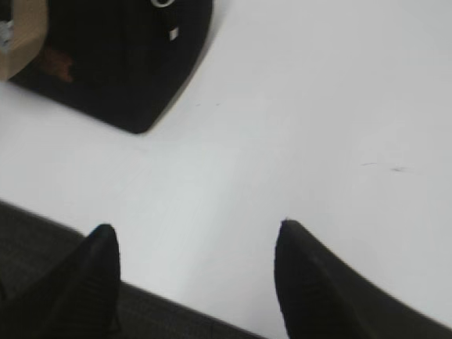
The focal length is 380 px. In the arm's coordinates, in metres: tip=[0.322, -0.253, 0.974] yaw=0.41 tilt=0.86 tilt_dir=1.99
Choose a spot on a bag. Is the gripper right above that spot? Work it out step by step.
Bag: pixel (124, 63)
Spot straight below the gripper: (197, 314)
Gap right in the image ≈ -0.057 m
Gap up in the image ≈ 0.185 m
Image right, in the arm's axes = (cos(yaw), sin(yaw)) = (cos(0.41), sin(0.41)) = (0.917, 0.399)
Image up, in the arm's axes = (-sin(yaw), cos(yaw)) = (-0.399, 0.917)
Move = gap right × image right + gap up × image up = -0.057 × (0.917, 0.399) + 0.185 × (-0.399, 0.917) = (-0.126, 0.147) m
New position = tip + move = (0.322, -0.253) + (-0.126, 0.147) = (0.196, -0.106) m
Distance to move = √((-0.126)² + 0.147²) = 0.194 m
Lined up (within 0.02 m)? 0.194 ≥ 0.02, so no
